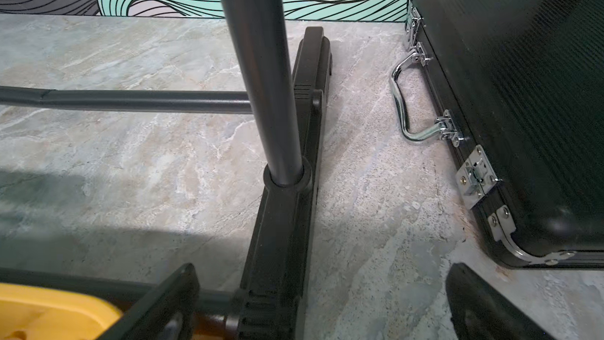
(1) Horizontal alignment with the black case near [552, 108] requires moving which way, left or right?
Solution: Right
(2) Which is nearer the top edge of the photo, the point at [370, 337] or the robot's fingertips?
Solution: The robot's fingertips
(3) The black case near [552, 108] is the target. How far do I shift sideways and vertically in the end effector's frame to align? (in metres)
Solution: Right 0.170 metres, up 0.023 metres
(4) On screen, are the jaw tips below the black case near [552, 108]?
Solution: Yes
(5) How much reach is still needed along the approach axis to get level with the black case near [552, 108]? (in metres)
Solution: Roughly 0.111 metres
